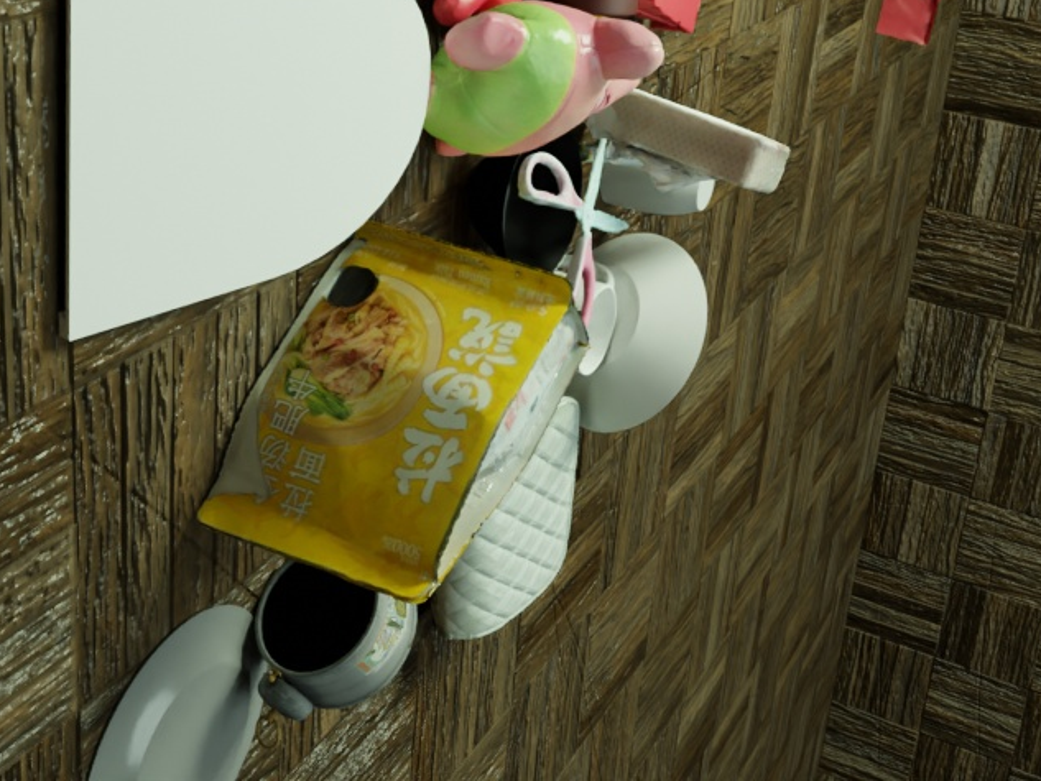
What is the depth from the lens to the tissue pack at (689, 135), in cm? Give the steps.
Edge pixels: (598, 112), (782, 177)
Physical span across the line of sight ≈ 16.0 cm
Apparent span = √((782 - 598)² + (177 - 112)²) = 195 px
Focal length ≈ 1510 px
Depth = focal length × physical span / apparent span = 1510 × 16.0 / 195 = 123.9 cm
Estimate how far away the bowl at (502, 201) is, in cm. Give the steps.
Edge pixels: (552, 142), (552, 270)
Physical span across the line of sight ≈ 9.7 cm
Apparent span = 270 - 142 = 128 px
Depth = focal length × physical span / apparent span = 1510 × 9.7 / 128 = 114.4 cm
